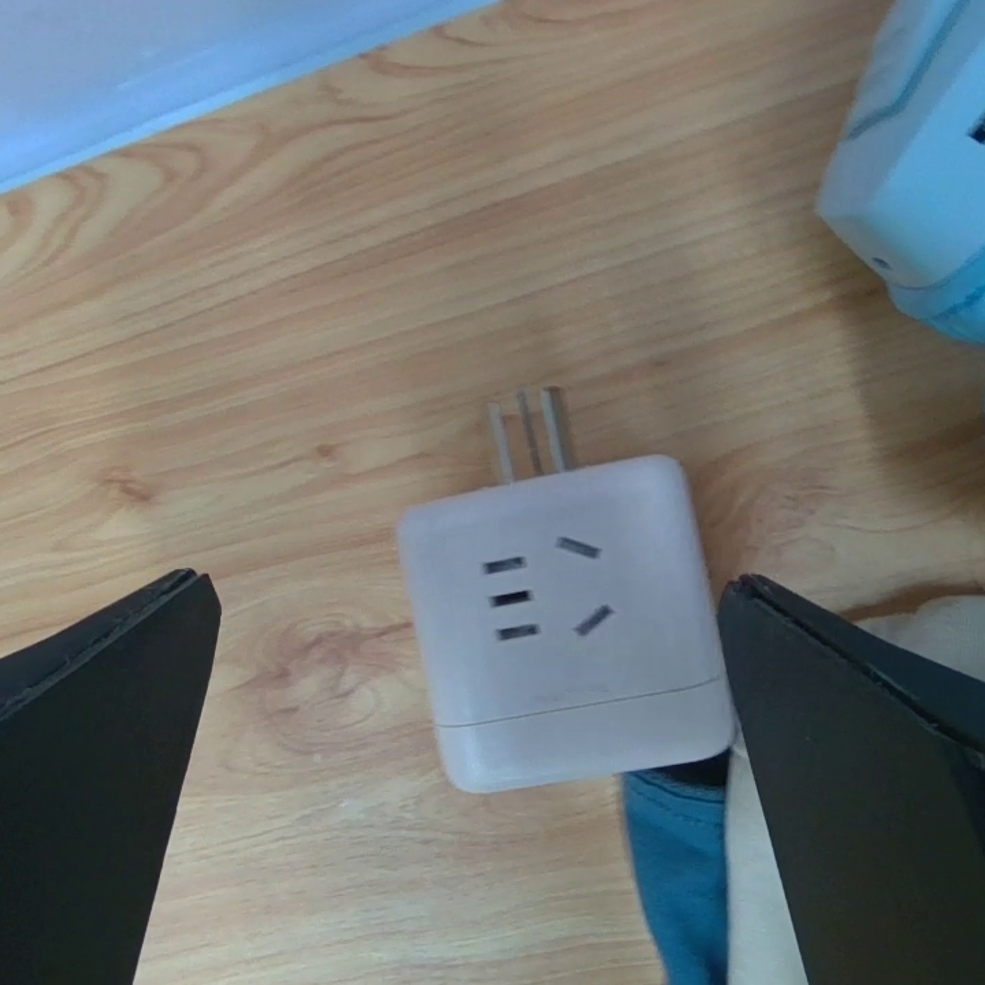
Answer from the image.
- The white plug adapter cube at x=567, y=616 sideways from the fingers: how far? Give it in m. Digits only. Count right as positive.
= 0.019
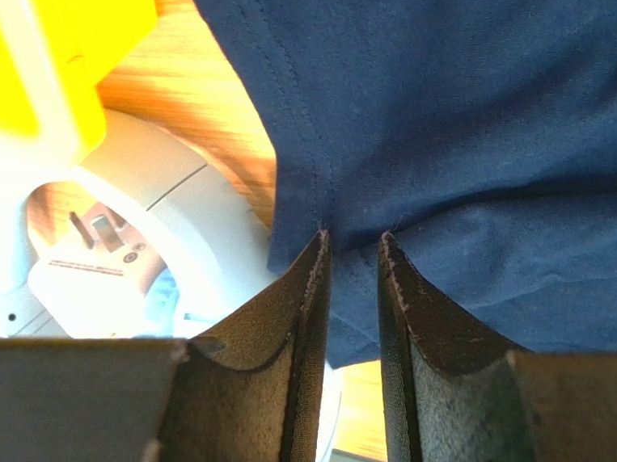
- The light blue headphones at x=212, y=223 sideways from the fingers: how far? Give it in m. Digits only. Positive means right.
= -0.051
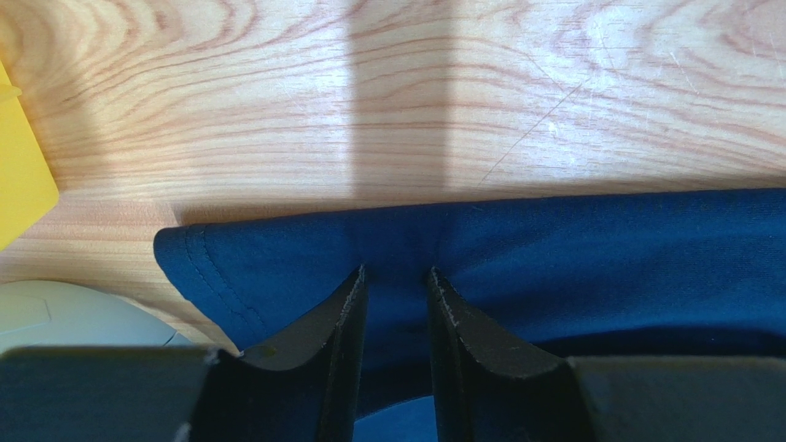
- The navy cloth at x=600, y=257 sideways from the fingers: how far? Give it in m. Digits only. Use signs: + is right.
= 0.070
